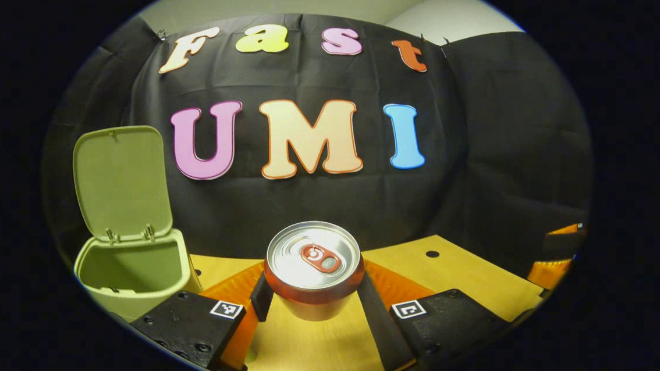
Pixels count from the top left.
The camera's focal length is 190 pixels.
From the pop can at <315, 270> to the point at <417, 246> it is 0.70 m.
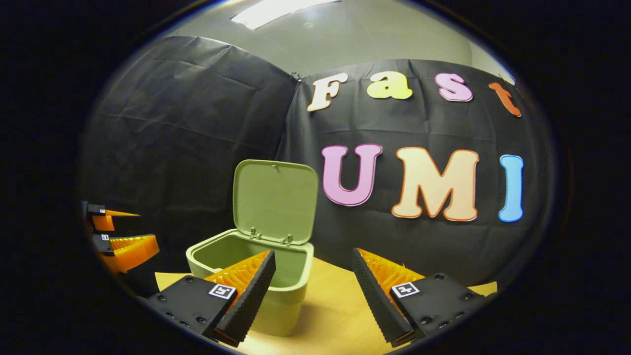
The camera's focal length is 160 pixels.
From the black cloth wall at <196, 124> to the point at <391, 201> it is 1.01 m.
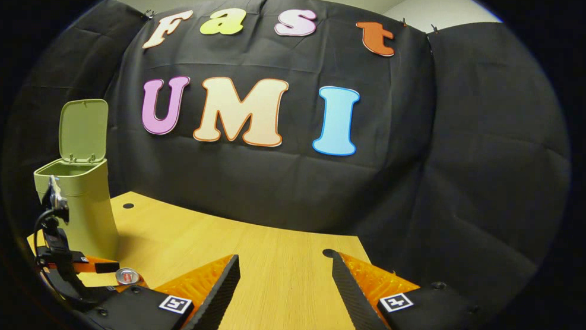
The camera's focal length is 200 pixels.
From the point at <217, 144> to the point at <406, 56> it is 0.99 m.
